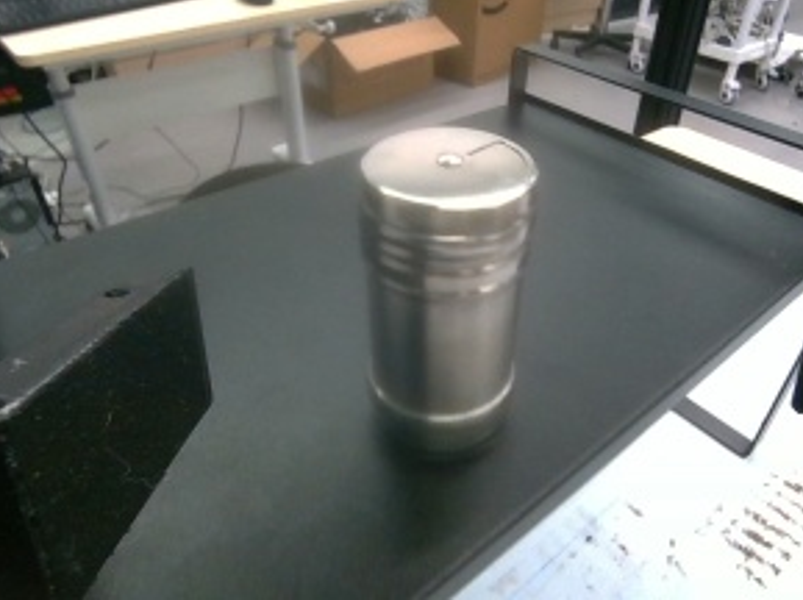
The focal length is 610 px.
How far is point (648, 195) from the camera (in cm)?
28.8
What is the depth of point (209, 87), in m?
1.601
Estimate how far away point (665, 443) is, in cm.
35.1
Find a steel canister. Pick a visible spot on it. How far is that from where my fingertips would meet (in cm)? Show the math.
Where the fingertips would meet: pixel (491, 307), depth ≈ 11.4 cm
Steel canister: pixel (448, 301), depth ≈ 13.2 cm
Ahead = object depth - fingertip depth = 13.2 - 11.4 = 1.8 cm
Right of the fingertips ≈ -0.8 cm
Down from the fingertips ≈ 0.0 cm
Total distance = √(ahead² + right² + down²) = √(1.8² + (-0.8)² + 0.0²) = 2.0 cm
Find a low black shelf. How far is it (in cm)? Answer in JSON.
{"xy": [629, 254], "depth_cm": 24.7}
